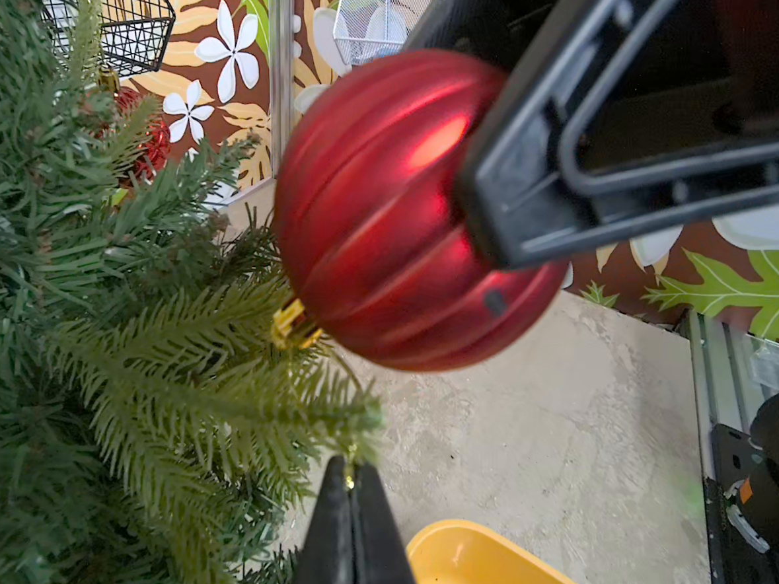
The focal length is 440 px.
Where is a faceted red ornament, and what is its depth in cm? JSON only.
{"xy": [394, 282], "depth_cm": 6.7}
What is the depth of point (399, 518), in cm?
38.3
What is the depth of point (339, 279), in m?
0.071
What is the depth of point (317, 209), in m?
0.071
